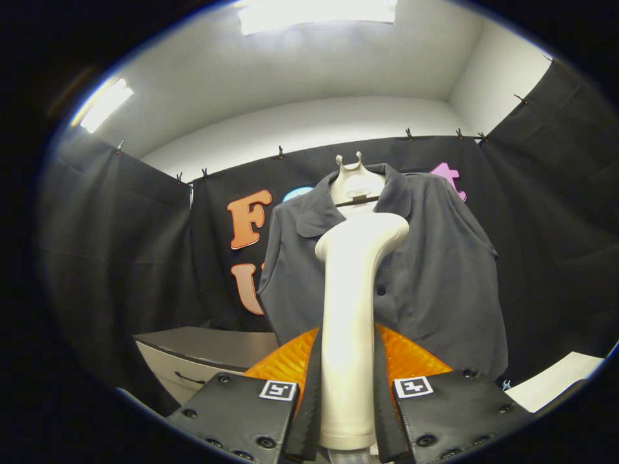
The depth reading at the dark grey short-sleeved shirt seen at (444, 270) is 31.5 centimetres.
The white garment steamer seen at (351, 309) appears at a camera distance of 10.9 centimetres.
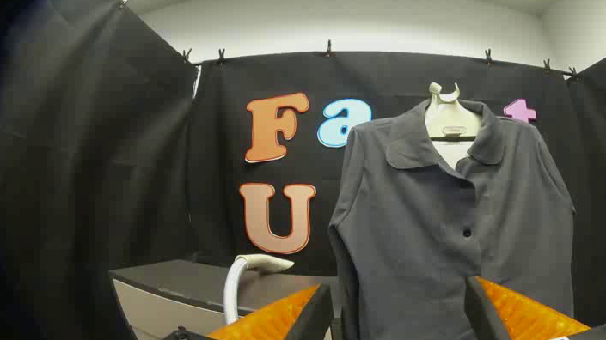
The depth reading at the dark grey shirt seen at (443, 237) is 42.6 centimetres.
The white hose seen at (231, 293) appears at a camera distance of 50.9 centimetres.
